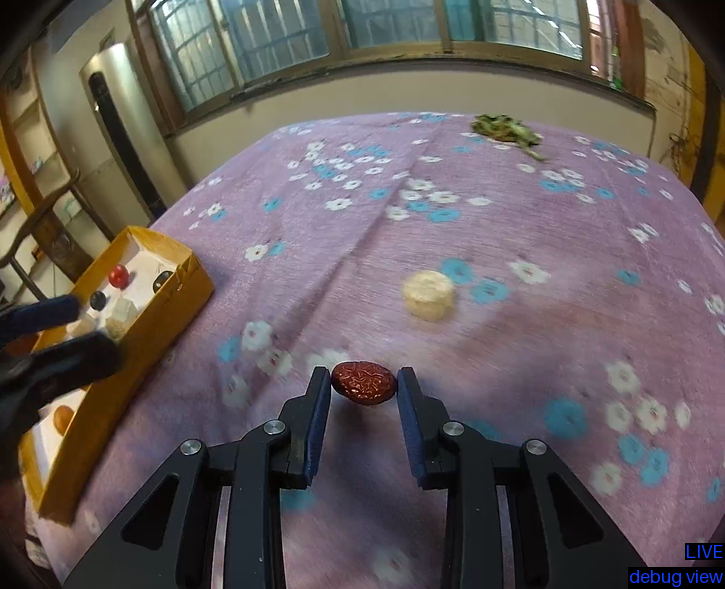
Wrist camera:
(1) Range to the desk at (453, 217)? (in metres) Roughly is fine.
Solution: roughly 0.21 m
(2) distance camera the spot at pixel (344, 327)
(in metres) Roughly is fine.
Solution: roughly 0.16 m
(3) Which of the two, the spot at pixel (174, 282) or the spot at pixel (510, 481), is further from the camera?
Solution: the spot at pixel (174, 282)
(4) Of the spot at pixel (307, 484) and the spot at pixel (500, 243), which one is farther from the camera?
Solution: the spot at pixel (500, 243)
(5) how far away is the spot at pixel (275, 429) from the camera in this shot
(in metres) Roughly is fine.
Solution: roughly 0.07 m
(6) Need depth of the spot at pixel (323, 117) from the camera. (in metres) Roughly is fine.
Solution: roughly 1.10 m
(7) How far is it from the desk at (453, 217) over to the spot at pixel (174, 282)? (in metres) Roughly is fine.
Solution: roughly 0.22 m
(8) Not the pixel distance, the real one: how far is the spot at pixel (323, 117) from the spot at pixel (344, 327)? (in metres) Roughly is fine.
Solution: roughly 1.26 m
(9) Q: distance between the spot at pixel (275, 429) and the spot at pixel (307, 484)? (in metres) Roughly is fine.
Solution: roughly 0.02 m
